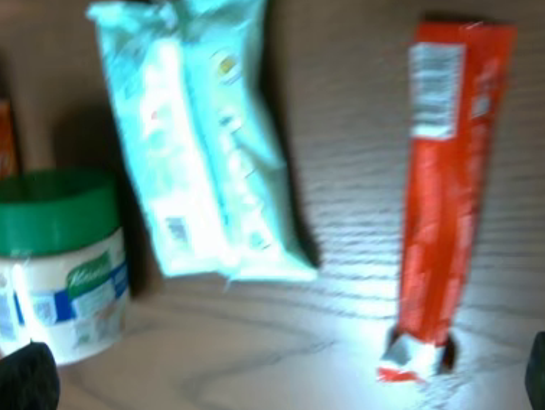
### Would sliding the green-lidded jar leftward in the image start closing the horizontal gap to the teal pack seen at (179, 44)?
No.

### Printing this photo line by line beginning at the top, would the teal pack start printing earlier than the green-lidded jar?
Yes.

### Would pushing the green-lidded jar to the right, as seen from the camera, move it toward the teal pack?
Yes.

